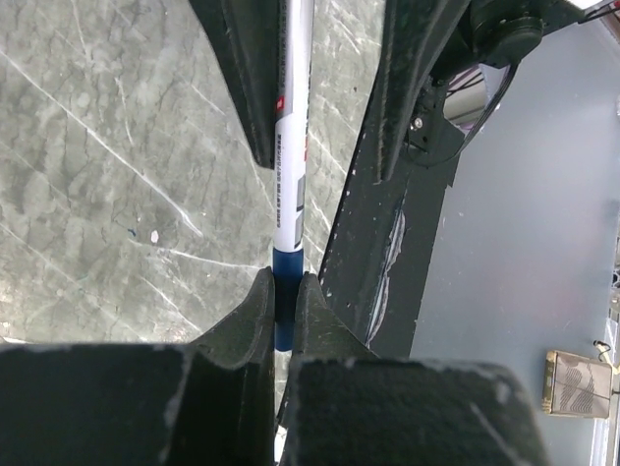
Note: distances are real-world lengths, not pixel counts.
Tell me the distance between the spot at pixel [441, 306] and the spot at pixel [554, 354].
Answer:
approximately 20.8 cm
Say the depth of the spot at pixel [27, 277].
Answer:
approximately 22.7 cm
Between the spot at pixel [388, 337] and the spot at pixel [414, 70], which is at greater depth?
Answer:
the spot at pixel [388, 337]
